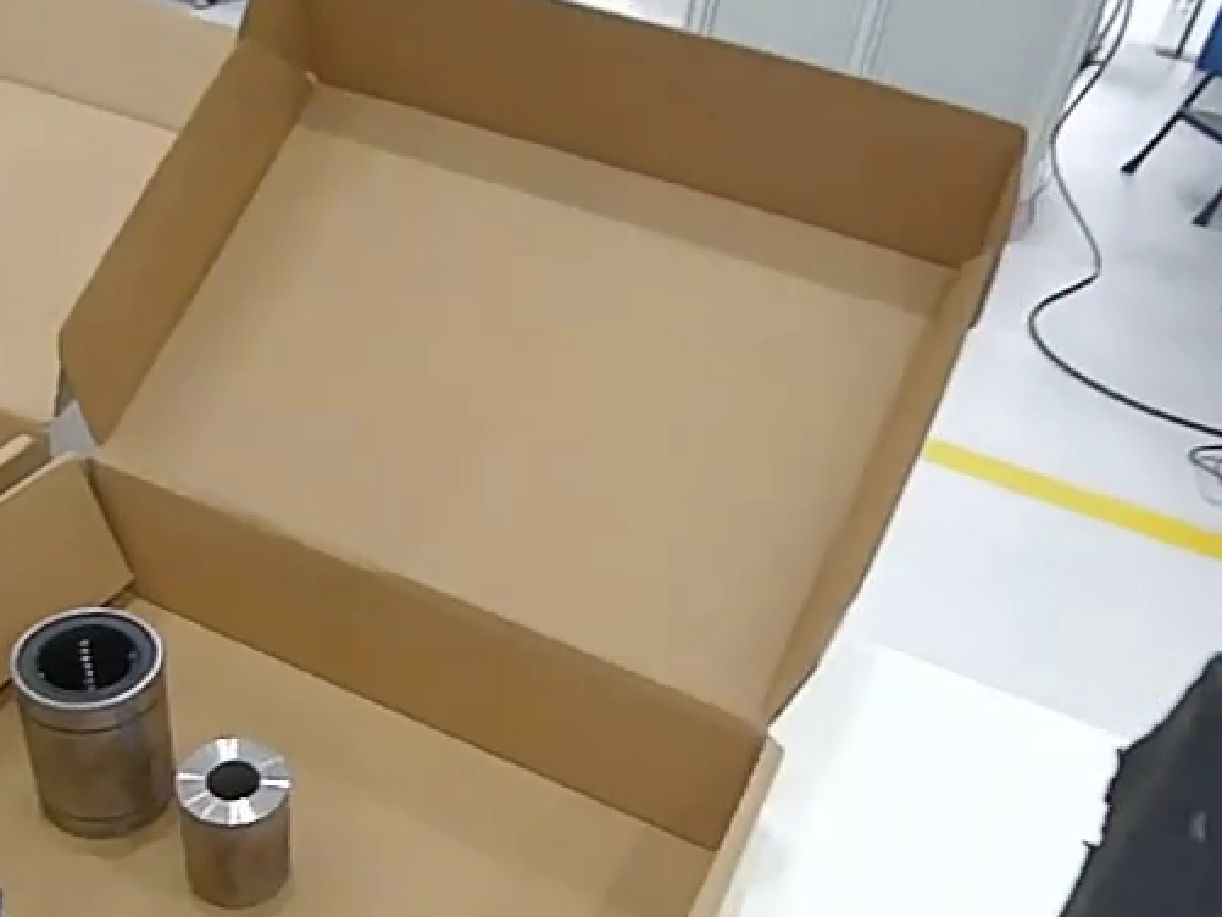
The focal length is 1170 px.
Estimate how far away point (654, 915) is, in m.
0.436
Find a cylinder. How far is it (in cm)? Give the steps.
Pixel: (86, 667)
Edges: (82, 611), (101, 837)
Span in pixels = √((101 − 82)² + (837 − 611)²) = 227 px
Physical span ≈ 8.2 cm
Distance = focal length × physical span ÷ span in pixels = 1170 × 8.2 ÷ 227 = 42.3 cm
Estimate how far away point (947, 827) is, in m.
0.475
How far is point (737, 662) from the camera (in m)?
0.426
